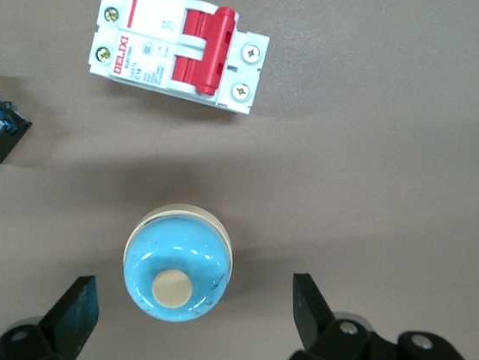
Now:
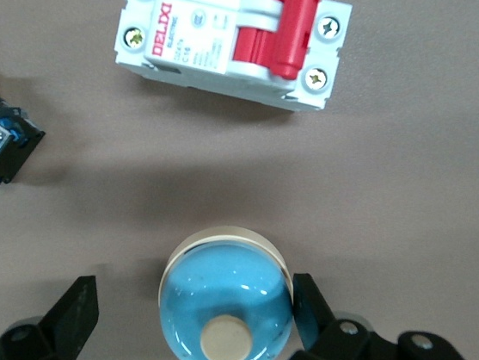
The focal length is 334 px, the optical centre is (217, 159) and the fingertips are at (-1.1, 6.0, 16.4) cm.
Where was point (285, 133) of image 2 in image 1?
[229, 130]
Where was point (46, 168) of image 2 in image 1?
[32, 152]
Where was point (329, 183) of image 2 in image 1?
[265, 171]
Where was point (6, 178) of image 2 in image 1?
out of view
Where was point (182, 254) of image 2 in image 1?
[143, 225]
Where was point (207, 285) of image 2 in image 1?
[160, 248]
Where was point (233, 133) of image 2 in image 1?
[187, 129]
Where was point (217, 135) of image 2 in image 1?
[174, 130]
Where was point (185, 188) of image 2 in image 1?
[147, 172]
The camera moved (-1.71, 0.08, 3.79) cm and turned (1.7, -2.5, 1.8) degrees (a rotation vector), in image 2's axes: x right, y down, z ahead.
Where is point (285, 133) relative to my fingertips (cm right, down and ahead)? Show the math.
Same point in image 1: (229, 130)
Lens distortion: small
With the camera's turn undone = (229, 130) rotated by (-1.7, 2.5, -1.8) degrees = (243, 139)
Shift in x = 243 − 285 = -42 px
Pixels from centre = 243 − 217 = 26 px
Depth = (focal length × move right − pixels from centre × move ahead) / shift = (334 × (-1.71) − 26 × 3.79) / (-42) = (-571.14 − 98.54) / (-42) = -669.68 / (-42) = 15.9 cm
Right of the camera = (x − centre x) × depth / focal length = (285 − 217) × 15.9 / 334 = 3.2 cm
Down from the camera = (y − centre y) × depth / focal length = (133 − 159) × 15.9 / 334 = -1.2 cm
Offset = (right, down, depth) − fingertips = (3.2, -1.2, 15.9) − (-1.1, 6.0, 16.4) = (4.3, -7.2, -0.5) cm
Between the fingers? no
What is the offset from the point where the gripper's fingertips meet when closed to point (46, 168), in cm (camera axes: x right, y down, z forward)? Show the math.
Same point in image 1: (32, 152)
Lens distortion: small
With the camera's turn undone = (32, 152) rotated by (-1.7, 2.5, -1.8) degrees = (51, 167)
Shift in x = 51 − 46 = 5 px, too small to triangulate
Estimated depth ≈ 16.0 cm
Right of the camera = (x − centre x) × depth / focal length = (46 − 217) × 16.0 / 334 = -8.2 cm
Down from the camera = (y − centre y) × depth / focal length = (168 − 159) × 16.0 / 334 = 0.4 cm
Offset = (right, down, depth) − fingertips = (-8.2, 0.4, 16.0) − (-1.1, 6.0, 16.4) = (-7.1, -5.6, -0.4) cm
Between the fingers? no
